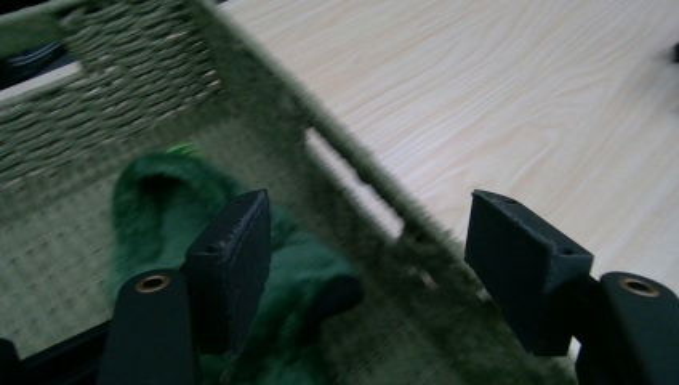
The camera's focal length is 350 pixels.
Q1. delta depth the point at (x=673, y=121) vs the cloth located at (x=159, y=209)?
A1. ~9.3 cm

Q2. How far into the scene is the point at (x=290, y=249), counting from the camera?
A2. ~17.4 cm

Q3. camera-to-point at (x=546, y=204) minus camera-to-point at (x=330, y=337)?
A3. ~5.7 cm

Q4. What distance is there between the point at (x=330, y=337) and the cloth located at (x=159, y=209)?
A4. ~14.4 cm

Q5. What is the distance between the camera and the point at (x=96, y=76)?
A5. ~25.0 cm

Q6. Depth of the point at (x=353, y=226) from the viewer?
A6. ~21.7 cm

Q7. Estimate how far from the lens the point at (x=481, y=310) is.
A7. ~14.1 cm

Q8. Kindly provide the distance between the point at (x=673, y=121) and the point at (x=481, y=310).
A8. ~34.4 cm

